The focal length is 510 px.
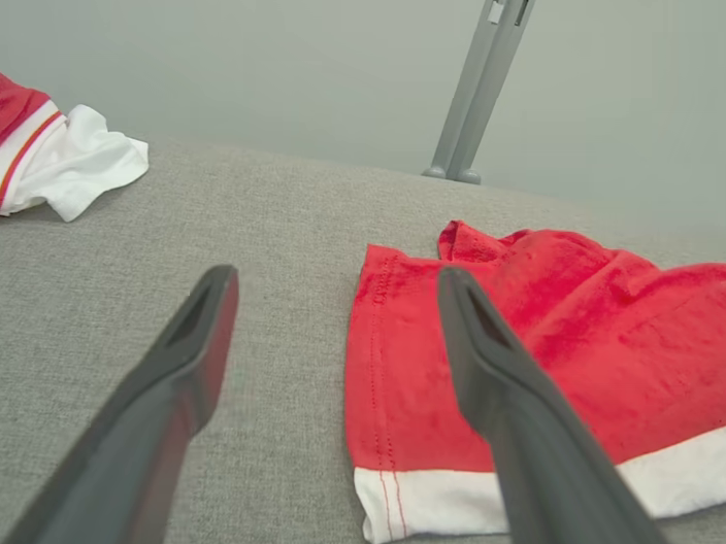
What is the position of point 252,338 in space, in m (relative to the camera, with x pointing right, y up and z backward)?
(-0.052, -0.031, -0.233)

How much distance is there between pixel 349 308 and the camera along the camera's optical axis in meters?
0.266

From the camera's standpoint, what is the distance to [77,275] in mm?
237

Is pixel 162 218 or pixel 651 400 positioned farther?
pixel 162 218

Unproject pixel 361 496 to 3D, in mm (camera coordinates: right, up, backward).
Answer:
(-1, -80, -182)

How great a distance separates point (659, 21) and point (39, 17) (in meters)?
0.812

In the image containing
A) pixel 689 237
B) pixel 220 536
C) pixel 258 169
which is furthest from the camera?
pixel 689 237

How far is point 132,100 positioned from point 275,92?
7.64 inches

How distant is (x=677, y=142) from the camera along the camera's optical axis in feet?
2.680

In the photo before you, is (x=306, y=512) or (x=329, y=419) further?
(x=329, y=419)

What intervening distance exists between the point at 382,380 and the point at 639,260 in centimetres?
18.0

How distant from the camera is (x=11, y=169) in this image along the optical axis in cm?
25.9

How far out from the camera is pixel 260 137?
0.705 metres

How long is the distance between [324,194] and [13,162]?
0.198 meters

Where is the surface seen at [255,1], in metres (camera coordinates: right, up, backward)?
(-0.133, 0.337, -0.597)

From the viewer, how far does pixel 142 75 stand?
0.625 meters

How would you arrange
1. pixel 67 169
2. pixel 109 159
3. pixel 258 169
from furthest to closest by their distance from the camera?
pixel 258 169, pixel 109 159, pixel 67 169

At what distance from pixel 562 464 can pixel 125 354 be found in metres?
0.191

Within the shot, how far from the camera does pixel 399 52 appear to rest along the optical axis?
664 millimetres

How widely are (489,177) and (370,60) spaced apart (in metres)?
0.274

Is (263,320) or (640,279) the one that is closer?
(263,320)

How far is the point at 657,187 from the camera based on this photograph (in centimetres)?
86.6

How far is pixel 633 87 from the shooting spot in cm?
75.1
